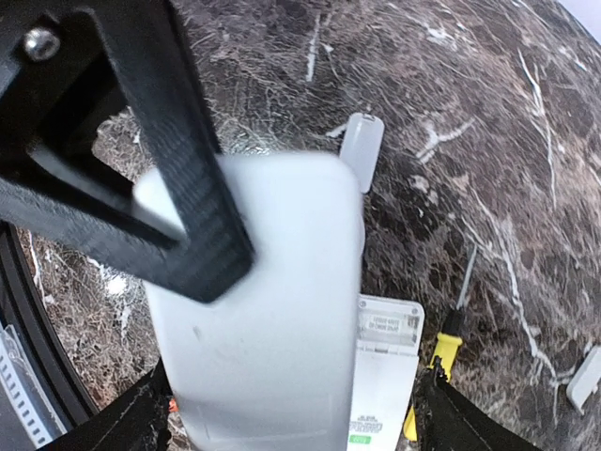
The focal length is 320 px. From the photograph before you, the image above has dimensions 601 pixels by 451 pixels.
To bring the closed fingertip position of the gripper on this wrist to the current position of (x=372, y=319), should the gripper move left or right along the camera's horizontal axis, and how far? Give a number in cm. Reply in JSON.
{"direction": "right", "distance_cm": 5.3}

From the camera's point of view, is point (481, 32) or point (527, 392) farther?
point (481, 32)

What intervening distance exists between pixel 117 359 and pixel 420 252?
25.3cm

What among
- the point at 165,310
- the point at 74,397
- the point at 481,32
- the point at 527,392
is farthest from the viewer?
the point at 481,32

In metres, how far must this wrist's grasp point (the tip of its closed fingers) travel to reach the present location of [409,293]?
0.148

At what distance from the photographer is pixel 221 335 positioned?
2.89 inches

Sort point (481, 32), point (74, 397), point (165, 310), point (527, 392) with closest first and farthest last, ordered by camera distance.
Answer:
1. point (165, 310)
2. point (527, 392)
3. point (74, 397)
4. point (481, 32)

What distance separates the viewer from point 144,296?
9.08 inches

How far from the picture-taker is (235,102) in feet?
0.830

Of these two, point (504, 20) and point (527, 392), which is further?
point (504, 20)

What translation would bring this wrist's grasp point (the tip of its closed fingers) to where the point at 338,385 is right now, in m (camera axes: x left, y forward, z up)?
(-0.013, -0.012, 0.007)

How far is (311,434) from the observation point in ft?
0.283

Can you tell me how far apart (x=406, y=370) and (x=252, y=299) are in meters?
0.166

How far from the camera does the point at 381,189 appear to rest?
0.230 meters

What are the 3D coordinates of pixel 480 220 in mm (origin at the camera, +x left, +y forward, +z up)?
(-145, 219, 4)

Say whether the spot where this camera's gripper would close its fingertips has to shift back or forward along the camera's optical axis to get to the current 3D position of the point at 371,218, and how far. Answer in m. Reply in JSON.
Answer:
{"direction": "forward", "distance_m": 0.133}

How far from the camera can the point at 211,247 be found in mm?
62

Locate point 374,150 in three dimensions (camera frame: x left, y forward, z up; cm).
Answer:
(-6.1, 23.0, 5.6)

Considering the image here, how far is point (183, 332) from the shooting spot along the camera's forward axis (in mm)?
72

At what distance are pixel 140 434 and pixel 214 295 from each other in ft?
0.172

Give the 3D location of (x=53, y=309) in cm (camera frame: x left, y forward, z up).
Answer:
(22.2, 23.6, -7.8)

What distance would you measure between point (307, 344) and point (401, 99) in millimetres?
229

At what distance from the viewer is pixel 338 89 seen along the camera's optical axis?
0.811 feet

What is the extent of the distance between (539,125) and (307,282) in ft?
0.964

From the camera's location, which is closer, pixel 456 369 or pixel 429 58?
pixel 456 369

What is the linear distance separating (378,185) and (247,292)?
0.181 metres

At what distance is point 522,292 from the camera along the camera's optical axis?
205 millimetres
